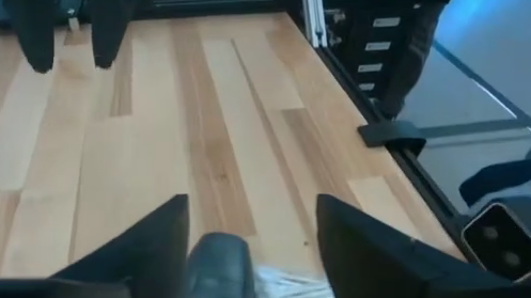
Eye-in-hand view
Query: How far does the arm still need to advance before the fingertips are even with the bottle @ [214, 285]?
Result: About 2.0 in, forward only.
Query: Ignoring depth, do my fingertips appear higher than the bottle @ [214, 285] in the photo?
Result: Yes.
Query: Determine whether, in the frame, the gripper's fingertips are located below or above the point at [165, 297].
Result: The gripper's fingertips appear above the point at [165, 297] in the frame.
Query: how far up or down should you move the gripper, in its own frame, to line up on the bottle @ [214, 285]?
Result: Move 2.9 in down.
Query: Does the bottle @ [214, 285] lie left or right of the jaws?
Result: The bottle @ [214, 285]? left.
